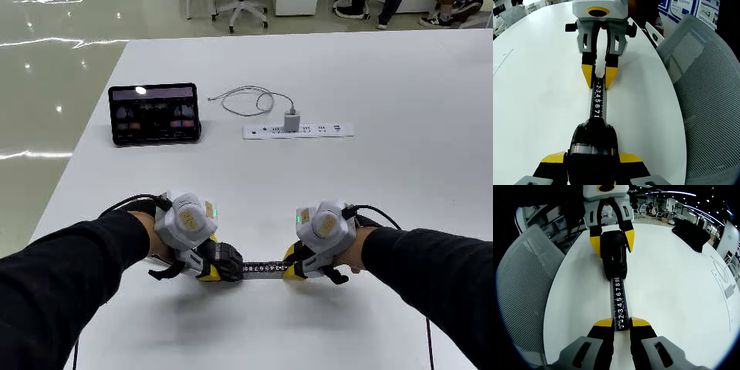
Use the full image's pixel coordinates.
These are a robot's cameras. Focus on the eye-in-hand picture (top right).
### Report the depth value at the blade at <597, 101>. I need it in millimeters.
185

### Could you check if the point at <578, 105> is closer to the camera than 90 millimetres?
no

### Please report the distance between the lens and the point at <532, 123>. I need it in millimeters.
145

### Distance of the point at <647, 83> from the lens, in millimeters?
241

